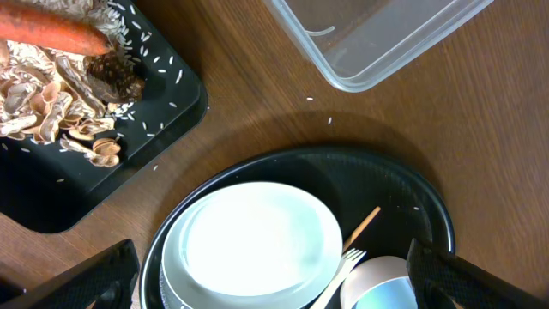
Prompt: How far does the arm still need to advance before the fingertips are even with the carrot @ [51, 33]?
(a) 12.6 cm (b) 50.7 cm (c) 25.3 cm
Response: (a)

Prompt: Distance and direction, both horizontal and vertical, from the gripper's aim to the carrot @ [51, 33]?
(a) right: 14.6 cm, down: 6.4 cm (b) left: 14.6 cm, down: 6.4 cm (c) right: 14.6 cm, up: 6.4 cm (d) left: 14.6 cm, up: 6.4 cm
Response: (d)

